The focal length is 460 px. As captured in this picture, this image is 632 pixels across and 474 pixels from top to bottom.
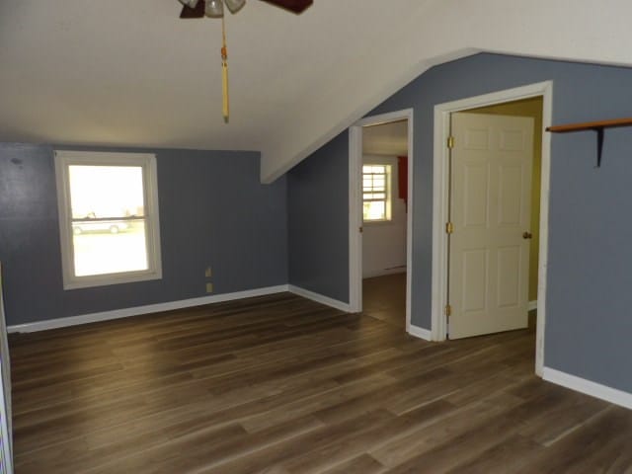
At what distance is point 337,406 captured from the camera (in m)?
2.87

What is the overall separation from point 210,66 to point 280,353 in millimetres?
2379

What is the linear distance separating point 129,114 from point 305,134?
1.66 m

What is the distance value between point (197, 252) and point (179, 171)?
3.16 ft

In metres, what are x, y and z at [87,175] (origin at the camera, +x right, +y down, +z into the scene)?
(-2.39, -0.65, 4.78)

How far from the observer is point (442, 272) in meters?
3.93

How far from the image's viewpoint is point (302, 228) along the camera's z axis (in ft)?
18.8

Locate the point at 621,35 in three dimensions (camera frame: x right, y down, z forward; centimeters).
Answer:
(160, -106, 239)

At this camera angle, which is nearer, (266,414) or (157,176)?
(266,414)

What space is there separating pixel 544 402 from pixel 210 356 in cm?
247

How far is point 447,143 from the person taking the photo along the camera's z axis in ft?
12.5

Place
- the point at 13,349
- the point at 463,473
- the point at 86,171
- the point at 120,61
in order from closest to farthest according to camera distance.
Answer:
the point at 463,473 → the point at 120,61 → the point at 13,349 → the point at 86,171

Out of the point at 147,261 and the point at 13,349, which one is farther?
the point at 147,261

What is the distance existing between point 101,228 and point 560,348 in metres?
4.40

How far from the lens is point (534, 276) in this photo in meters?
4.88

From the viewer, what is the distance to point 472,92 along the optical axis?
11.5 ft

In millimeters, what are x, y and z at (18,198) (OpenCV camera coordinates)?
(-2827, -361, 4336)

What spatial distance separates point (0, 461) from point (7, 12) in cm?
246

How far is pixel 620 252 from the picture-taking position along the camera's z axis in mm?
2730

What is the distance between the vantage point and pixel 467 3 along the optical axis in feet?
10.2

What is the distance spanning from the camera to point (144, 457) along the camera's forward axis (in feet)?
7.71

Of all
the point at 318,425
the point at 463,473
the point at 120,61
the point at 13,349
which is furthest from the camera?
the point at 13,349

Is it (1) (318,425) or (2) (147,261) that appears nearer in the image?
(1) (318,425)
